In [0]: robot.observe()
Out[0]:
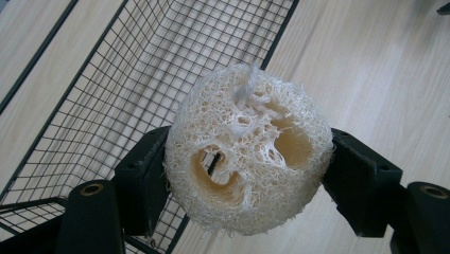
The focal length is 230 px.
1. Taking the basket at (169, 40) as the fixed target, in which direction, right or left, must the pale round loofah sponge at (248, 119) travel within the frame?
left
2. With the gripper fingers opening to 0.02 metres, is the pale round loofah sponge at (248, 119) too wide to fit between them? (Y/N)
Y
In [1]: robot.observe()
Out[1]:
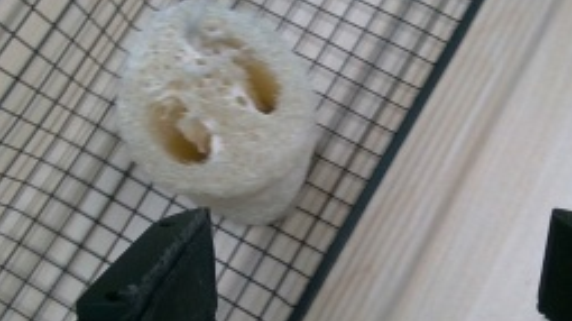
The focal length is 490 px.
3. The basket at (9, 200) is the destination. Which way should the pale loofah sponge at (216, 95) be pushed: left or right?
left
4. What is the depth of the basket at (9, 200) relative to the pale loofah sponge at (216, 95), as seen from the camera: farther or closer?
farther
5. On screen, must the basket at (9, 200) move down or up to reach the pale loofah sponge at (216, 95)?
up
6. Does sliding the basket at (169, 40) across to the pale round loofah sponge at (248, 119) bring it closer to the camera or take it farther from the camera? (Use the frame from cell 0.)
closer
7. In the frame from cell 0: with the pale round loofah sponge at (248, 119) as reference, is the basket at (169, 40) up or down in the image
up
